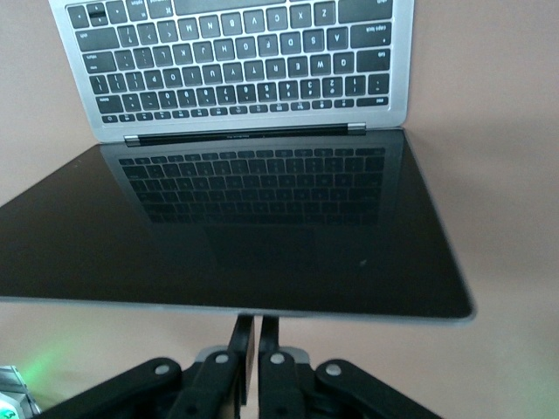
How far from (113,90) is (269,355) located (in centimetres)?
30.1

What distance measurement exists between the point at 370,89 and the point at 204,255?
0.202m

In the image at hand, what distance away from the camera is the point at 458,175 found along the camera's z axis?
0.310 m

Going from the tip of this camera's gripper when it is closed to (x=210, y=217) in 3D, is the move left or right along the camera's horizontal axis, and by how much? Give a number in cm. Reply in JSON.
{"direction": "left", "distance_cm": 3.1}

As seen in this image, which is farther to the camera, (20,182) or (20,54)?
(20,182)

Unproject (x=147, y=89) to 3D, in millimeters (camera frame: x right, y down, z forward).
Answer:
(-125, -113, 313)

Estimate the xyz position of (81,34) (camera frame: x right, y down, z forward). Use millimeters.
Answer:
(-180, -159, 300)

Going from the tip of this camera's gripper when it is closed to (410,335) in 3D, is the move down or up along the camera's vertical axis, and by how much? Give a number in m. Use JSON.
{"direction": "down", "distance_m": 0.089}

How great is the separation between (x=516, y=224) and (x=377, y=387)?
29.8cm

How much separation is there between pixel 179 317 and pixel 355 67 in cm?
36.6

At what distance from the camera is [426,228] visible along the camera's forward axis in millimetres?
172

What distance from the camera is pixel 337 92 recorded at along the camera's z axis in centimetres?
28.8

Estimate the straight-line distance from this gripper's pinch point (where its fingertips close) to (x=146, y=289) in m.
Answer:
0.057

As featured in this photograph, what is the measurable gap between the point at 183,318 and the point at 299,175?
0.301 meters

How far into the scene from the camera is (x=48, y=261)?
0.178m

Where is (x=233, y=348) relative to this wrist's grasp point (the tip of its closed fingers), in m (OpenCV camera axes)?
(-0.007, -0.008, -0.036)

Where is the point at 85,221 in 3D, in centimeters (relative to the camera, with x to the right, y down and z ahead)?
(-12.4, 0.7, 21.1)

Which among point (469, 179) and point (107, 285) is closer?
point (107, 285)

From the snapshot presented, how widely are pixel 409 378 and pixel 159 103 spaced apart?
0.437m

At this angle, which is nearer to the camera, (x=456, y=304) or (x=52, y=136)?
(x=456, y=304)

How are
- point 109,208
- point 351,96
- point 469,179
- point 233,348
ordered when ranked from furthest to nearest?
point 469,179
point 351,96
point 109,208
point 233,348

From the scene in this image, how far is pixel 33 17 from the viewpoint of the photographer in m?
0.307

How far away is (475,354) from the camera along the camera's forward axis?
39.7 centimetres

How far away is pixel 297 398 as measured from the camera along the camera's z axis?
0.296ft

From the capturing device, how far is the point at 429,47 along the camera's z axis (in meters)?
0.270

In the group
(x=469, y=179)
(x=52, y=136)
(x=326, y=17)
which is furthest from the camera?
(x=52, y=136)

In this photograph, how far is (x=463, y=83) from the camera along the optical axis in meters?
0.277
